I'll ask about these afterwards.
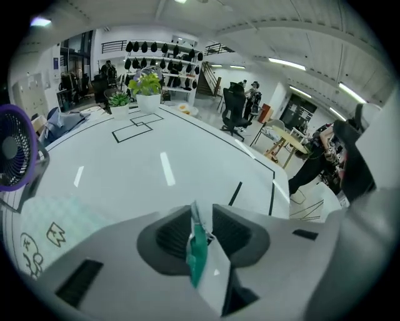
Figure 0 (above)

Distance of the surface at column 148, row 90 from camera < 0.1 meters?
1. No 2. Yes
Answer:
1
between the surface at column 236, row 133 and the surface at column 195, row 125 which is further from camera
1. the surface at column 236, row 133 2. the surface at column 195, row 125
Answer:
1
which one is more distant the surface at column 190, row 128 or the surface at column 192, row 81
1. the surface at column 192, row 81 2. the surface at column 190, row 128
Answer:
1
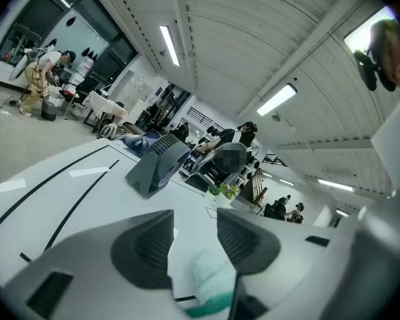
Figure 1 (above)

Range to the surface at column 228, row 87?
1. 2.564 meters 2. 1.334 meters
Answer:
1
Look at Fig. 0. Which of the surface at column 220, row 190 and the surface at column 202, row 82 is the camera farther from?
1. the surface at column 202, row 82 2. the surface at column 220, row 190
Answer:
1
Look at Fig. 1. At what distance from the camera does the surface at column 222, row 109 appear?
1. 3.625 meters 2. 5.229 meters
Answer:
1
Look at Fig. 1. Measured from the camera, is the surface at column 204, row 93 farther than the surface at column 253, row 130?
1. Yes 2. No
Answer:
1
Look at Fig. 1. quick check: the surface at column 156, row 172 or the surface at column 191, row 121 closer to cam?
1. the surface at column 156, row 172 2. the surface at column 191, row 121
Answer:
1
